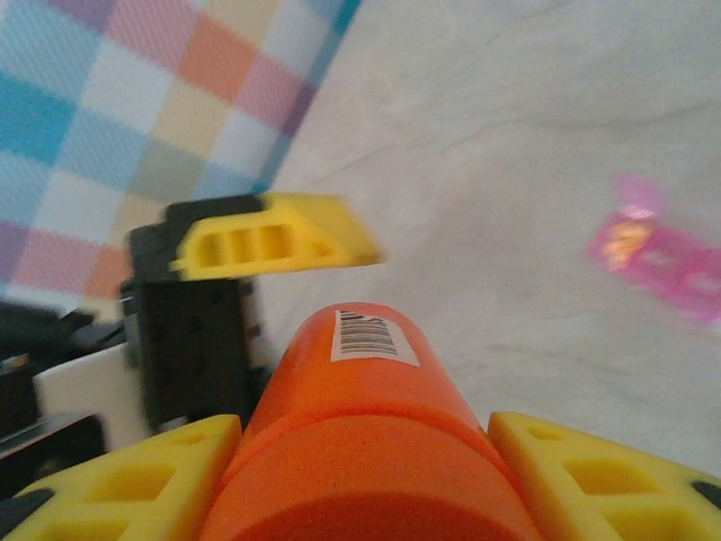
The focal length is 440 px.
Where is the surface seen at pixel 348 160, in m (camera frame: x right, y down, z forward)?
(-0.008, -0.137, 0.545)

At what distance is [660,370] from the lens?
0.28 m

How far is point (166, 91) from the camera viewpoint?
1.932 feet

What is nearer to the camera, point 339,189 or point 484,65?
point 484,65

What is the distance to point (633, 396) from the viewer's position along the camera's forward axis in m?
0.28

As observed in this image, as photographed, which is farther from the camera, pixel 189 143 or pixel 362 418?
pixel 189 143

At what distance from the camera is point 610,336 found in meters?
0.30

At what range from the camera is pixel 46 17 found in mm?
490

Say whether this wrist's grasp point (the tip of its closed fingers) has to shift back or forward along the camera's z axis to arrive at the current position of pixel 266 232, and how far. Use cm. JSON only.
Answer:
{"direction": "forward", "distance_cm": 4.4}

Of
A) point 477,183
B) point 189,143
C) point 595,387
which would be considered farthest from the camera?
point 189,143

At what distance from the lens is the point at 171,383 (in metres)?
0.17

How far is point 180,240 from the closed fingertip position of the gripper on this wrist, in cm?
9.0

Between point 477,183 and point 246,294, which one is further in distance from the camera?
point 477,183

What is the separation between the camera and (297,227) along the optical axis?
0.13 meters

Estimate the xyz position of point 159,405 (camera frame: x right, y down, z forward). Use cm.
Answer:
(-7.2, 4.9, 16.3)

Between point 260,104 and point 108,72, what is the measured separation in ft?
0.67

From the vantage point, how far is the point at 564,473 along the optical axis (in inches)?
2.55

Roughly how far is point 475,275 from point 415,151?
0.529 feet

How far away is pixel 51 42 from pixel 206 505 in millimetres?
621

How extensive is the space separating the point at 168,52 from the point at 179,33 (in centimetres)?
2.8

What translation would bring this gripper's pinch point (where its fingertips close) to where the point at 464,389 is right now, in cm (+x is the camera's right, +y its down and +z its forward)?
(9.0, 6.3, 27.5)

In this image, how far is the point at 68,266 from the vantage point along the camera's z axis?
0.62 m

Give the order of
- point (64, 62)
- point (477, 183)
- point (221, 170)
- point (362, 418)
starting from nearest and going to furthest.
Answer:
point (362, 418) → point (477, 183) → point (64, 62) → point (221, 170)

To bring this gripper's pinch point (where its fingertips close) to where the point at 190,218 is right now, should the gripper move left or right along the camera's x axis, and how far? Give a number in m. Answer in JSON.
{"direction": "left", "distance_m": 0.054}

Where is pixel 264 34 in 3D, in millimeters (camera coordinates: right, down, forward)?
(-129, -337, 623)

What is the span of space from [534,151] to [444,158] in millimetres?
93

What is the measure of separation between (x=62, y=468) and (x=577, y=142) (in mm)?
377
